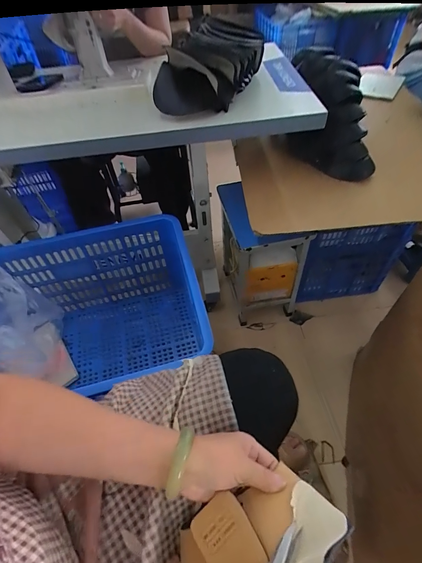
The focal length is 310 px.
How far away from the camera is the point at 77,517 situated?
0.334m

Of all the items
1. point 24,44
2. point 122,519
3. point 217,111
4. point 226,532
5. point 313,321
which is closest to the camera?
point 226,532

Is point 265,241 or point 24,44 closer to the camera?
point 265,241

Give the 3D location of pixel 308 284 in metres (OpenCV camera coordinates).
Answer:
(0.377, 0.011, 1.195)

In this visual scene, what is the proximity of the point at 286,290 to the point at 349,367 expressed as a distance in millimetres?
382

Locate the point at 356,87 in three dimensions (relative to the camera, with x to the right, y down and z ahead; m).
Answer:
(0.354, -0.472, 0.753)

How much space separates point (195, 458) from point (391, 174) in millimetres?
798

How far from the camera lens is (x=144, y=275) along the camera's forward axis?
2.971ft

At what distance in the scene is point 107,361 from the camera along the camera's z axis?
2.842 feet

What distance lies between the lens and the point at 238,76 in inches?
25.96

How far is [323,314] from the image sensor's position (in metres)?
1.225

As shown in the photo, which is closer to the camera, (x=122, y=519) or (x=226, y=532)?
(x=226, y=532)

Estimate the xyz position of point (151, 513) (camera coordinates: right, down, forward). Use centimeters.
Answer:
(-6.1, 23.6, 31.5)

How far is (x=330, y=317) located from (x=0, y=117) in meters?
1.306

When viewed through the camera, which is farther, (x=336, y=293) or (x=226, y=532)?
(x=336, y=293)

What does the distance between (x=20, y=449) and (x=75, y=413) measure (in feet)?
0.177

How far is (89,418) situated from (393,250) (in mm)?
1116

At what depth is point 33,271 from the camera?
0.793m

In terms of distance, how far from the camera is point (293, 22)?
1.806 meters

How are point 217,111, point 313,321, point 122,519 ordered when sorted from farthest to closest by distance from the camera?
point 313,321 → point 217,111 → point 122,519

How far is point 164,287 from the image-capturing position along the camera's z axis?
3.110 ft

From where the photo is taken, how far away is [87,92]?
80.0 centimetres

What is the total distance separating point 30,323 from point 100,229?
1.205 feet
